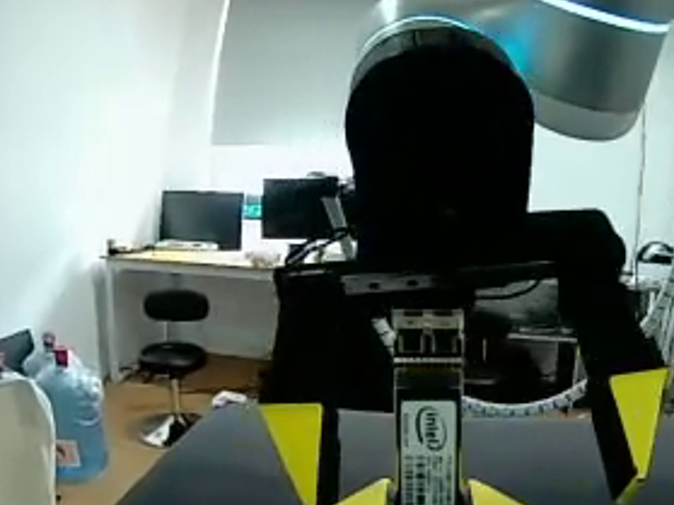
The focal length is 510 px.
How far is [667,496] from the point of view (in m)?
0.383

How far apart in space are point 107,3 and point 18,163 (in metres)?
1.040

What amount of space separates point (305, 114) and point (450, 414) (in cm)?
308.1

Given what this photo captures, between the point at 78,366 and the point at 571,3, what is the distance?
1956 mm

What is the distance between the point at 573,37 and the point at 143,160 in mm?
3067

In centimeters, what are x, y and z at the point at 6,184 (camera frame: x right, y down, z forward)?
(-149.5, -32.5, 191.3)

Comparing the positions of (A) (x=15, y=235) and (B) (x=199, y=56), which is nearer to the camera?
(A) (x=15, y=235)

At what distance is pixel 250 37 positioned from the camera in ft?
10.149

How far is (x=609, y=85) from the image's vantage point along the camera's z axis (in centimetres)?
27.4

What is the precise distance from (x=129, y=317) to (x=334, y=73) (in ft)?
6.195

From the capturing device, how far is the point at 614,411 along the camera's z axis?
0.129 meters

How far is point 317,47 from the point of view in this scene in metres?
3.001

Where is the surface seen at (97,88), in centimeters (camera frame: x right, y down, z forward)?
(-132.5, -89.5, 245.6)

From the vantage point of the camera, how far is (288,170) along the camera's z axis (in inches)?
121.63

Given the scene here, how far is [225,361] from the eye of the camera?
313.7 cm

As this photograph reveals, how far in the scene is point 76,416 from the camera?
1631mm

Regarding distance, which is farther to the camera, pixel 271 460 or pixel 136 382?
pixel 136 382

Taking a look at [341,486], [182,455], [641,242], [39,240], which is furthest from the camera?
[641,242]

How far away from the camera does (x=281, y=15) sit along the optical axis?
3.041 m

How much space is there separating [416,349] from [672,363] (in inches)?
102.42

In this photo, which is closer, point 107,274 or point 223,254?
point 107,274

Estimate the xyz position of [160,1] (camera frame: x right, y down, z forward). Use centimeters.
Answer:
(-118.3, -160.1, 284.8)

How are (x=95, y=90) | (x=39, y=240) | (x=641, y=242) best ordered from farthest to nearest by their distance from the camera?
(x=641, y=242) → (x=95, y=90) → (x=39, y=240)
